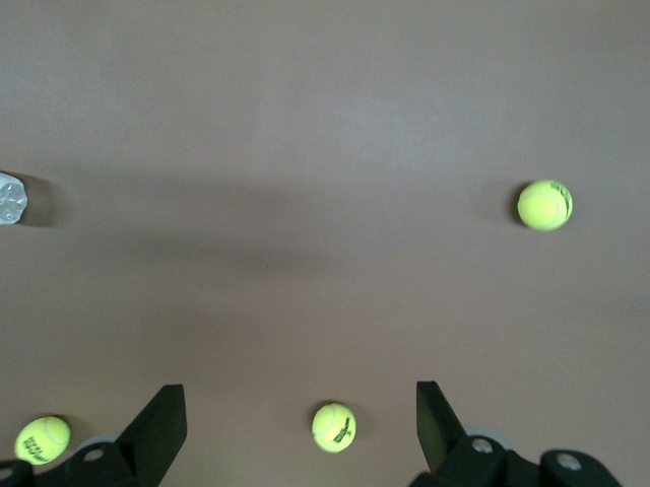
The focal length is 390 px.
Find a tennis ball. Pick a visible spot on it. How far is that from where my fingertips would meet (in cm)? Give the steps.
Where the fingertips would meet: pixel (301, 388), depth ~ 16.4 cm
Tennis ball: pixel (42, 441), depth ~ 59.5 cm
Ahead = object depth - fingertip depth = 59.5 - 16.4 = 43.1 cm
Right of the fingertips ~ -42.5 cm
Down from the fingertips ~ 24.1 cm
Straight-line distance = sqrt(ahead**2 + right**2 + down**2) = sqrt(43.1**2 + (-42.5)**2 + 24.1**2) = 65.2 cm
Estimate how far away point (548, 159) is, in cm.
55.4
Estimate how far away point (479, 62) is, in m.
0.523
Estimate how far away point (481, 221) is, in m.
0.574
